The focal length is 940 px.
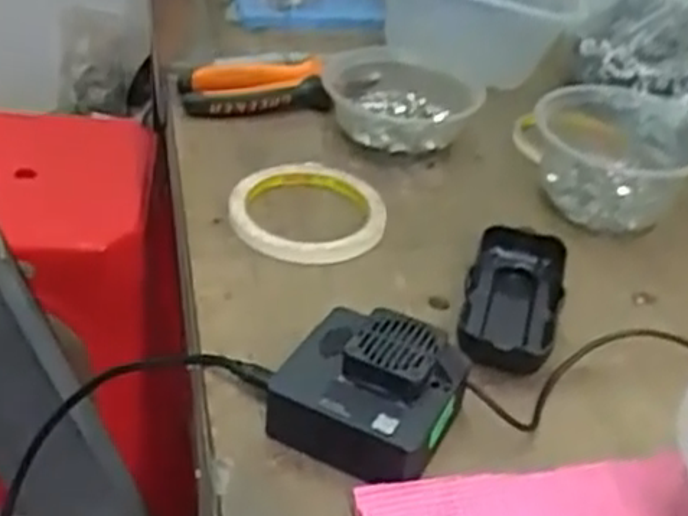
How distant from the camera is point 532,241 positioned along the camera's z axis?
1.874 ft

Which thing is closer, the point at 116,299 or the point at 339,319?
the point at 339,319

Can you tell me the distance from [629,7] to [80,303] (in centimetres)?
63.8

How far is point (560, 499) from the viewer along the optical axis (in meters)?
0.42

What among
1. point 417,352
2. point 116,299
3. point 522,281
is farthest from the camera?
point 116,299

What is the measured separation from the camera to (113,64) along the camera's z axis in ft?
5.34

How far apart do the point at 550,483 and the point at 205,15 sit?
58.3 cm

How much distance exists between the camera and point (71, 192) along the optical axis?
1.10 metres

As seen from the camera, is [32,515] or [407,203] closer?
[407,203]

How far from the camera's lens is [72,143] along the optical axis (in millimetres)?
1078

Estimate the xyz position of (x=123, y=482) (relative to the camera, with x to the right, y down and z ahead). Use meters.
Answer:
(-0.222, 0.226, 0.960)

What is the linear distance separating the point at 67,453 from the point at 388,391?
0.56 m

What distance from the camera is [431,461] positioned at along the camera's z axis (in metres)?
0.44

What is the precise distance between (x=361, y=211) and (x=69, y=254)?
49.0 cm

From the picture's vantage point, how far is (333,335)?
0.46 meters

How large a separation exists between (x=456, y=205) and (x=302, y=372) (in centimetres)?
20.5

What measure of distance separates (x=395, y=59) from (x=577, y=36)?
150 mm

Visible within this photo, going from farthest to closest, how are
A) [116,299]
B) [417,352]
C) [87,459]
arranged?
[116,299]
[87,459]
[417,352]

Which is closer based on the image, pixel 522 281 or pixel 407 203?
pixel 522 281

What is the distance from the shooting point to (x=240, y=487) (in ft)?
1.40

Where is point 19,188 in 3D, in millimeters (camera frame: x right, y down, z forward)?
(-358, -77, 1050)

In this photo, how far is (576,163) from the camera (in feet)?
2.06

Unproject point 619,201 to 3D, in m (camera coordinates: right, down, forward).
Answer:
(0.186, -0.038, 0.628)
